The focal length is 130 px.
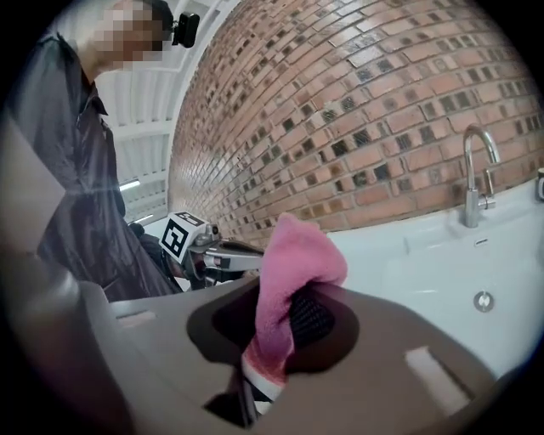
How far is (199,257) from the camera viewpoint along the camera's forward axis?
18.6 cm

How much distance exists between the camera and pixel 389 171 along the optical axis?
300 millimetres

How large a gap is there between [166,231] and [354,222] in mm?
542

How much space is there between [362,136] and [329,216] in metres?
0.306

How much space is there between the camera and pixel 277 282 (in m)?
0.079

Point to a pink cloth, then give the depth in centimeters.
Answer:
(298, 255), 8.5 centimeters

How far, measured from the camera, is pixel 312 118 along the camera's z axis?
38.7 cm

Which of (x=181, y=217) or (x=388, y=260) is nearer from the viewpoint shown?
(x=181, y=217)

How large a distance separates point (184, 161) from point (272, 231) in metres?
1.503

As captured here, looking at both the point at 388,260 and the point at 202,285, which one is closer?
the point at 202,285

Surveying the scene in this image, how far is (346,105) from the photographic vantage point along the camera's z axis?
303mm

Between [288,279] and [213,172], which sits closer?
[288,279]

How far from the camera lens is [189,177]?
4.517 feet

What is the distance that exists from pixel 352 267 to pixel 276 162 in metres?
0.498

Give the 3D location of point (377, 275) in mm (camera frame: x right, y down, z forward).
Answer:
(263, 155, 254)

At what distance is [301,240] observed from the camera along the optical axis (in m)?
0.089

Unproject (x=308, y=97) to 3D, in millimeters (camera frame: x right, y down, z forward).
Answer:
(124, -424, 361)

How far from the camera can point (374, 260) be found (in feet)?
0.991
